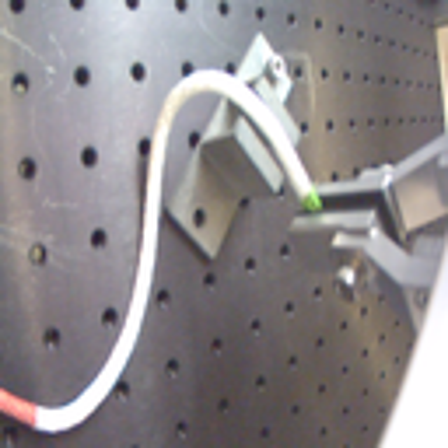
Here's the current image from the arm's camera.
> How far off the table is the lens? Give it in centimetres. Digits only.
14.3
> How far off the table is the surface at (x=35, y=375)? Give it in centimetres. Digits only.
0.0
